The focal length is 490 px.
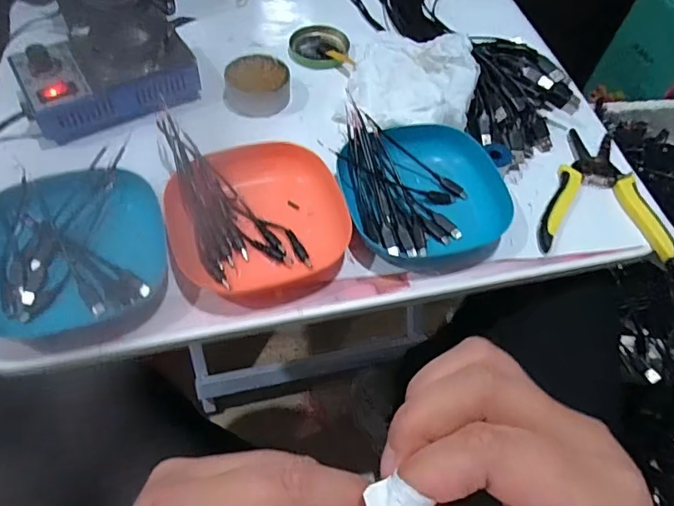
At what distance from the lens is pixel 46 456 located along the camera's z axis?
51.4cm

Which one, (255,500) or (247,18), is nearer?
(255,500)

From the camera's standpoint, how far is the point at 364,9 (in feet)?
1.957

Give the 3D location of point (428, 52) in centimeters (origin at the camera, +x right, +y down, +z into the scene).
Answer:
(9.7, -21.3, 52.0)

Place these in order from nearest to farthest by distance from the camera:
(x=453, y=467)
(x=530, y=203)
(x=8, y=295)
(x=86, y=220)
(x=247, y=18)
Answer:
1. (x=453, y=467)
2. (x=8, y=295)
3. (x=86, y=220)
4. (x=530, y=203)
5. (x=247, y=18)

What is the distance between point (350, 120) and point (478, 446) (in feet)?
1.127

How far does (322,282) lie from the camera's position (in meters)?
0.393

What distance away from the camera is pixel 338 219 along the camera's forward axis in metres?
0.418

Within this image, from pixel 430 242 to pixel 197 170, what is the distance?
206mm

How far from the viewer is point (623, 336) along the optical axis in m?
0.614

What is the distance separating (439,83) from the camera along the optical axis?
505 millimetres

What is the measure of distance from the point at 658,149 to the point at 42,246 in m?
0.853

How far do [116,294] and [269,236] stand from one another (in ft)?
0.405

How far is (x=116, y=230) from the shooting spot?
0.392 metres

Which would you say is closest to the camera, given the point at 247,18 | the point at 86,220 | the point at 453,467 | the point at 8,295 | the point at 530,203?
the point at 453,467

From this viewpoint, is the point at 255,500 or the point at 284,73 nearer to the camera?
the point at 255,500

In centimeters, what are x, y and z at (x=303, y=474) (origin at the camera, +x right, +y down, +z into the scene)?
(-1.1, 7.3, 16.1)

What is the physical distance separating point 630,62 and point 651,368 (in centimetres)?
53.7

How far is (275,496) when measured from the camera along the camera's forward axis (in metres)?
0.155

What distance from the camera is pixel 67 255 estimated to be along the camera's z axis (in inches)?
15.08

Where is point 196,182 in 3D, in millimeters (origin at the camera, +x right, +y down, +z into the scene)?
(-117, -59, 411)

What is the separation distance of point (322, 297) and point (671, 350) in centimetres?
47.6

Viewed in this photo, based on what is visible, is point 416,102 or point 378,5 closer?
point 416,102
